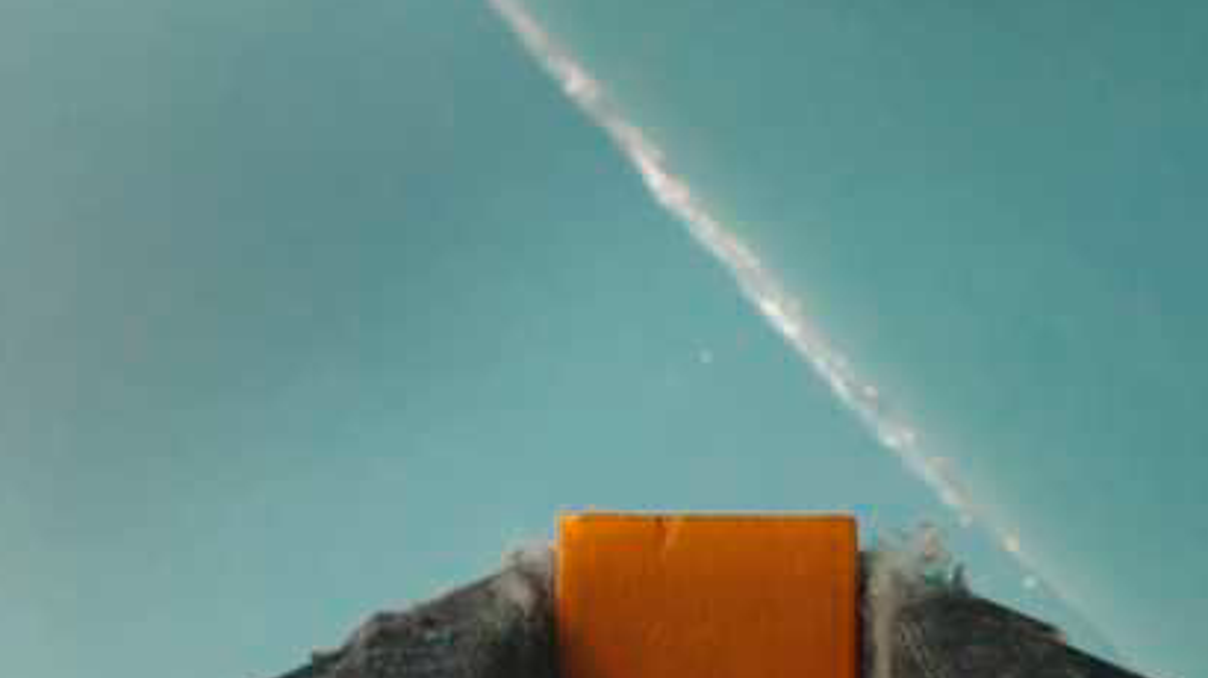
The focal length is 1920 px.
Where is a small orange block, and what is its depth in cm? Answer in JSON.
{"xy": [711, 664], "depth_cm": 14.0}
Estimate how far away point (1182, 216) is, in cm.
32.5
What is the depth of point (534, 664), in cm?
13.9
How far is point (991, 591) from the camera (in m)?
0.331
